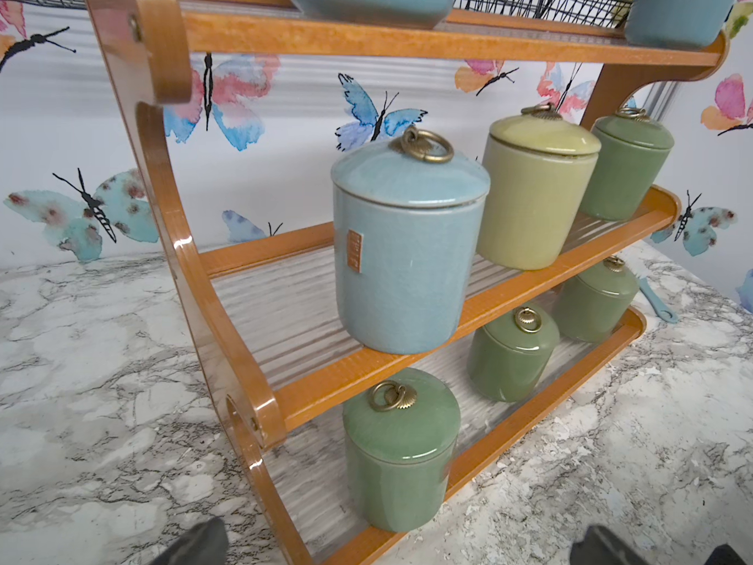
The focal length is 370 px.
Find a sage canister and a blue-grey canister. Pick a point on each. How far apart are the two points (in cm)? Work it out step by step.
Sage canister: pixel (540, 157), depth ≈ 24.2 cm
Blue-grey canister: pixel (407, 192), depth ≈ 15.6 cm
Difference across the image ≈ 10.2 cm
Depth difference = 24.2 - 15.6 = 8.6 cm
Distance = sqrt(difference across the image^2 + depth difference^2) = sqrt(10.2^2 + 8.6^2) = 13.3 cm
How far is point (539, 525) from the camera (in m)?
0.317
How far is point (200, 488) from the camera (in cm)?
29.8
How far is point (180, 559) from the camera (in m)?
0.076
